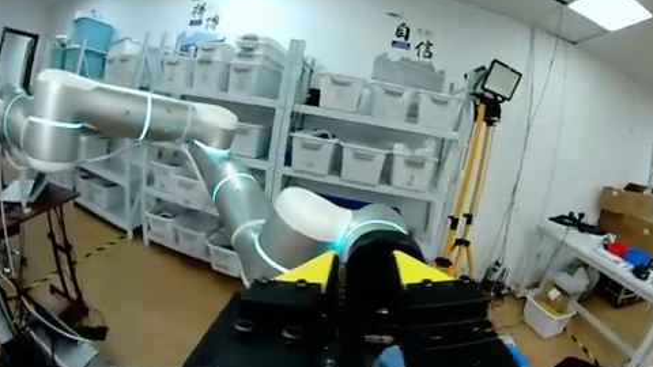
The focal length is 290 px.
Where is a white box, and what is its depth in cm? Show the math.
Location: (362, 159)
Edges: (341, 160), (383, 167)
Size in pixels = √((383 − 341)² + (167 − 160)²) = 43 px
Real size ≈ 25.7 cm
Depth = focal length × real size / size in pixels = 290 × 25.7 / 43 = 173.3 cm
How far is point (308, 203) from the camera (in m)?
0.368
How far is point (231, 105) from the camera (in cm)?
220.4
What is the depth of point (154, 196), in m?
2.008
